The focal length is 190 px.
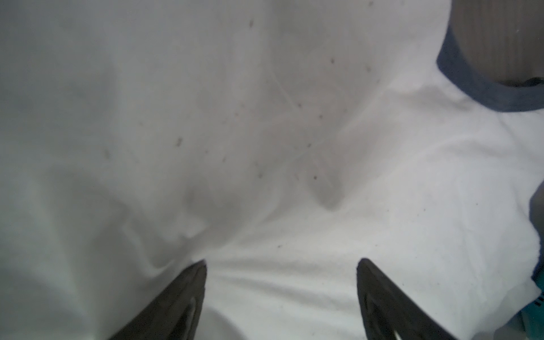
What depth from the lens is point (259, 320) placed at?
122 millimetres

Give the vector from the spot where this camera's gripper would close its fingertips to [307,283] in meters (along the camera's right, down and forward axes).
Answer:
(0.022, 0.025, 0.035)

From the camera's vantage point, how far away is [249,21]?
7.6 centimetres

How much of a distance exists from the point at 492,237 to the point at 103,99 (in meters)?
0.34

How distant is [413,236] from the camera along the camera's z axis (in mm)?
148

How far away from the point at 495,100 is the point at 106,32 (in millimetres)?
237

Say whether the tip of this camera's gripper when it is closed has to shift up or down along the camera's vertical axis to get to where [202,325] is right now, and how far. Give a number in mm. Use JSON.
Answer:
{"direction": "down", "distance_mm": 34}

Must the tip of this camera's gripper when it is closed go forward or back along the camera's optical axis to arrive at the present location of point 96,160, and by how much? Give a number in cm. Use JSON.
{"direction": "back", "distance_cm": 2.4}

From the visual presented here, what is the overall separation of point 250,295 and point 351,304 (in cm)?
8.9

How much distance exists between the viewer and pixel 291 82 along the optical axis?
88 mm

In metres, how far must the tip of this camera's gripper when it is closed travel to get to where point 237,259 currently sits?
0.02

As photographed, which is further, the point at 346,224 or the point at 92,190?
the point at 346,224

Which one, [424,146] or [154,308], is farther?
[424,146]

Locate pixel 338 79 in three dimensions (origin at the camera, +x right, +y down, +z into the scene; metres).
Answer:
(0.031, -0.040, 0.096)

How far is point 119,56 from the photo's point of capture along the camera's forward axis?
2.57 inches

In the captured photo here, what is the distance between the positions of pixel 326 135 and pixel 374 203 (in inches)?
2.31

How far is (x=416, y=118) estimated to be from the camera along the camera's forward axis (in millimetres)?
117

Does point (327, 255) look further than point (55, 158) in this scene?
Yes

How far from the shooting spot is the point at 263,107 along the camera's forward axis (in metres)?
0.09

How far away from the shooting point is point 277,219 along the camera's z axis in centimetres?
10.7

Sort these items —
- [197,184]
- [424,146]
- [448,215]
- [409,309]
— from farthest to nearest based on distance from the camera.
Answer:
[448,215] → [424,146] → [197,184] → [409,309]

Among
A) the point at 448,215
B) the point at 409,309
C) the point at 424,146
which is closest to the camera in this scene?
the point at 409,309

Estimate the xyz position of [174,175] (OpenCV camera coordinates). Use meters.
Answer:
(-0.044, 0.005, 0.082)

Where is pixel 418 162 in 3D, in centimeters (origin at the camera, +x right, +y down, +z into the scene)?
(9.6, -0.1, 12.8)

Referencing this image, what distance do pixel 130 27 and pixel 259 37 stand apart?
4.5 centimetres

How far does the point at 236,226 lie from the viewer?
0.324 feet

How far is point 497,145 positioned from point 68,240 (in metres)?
0.28
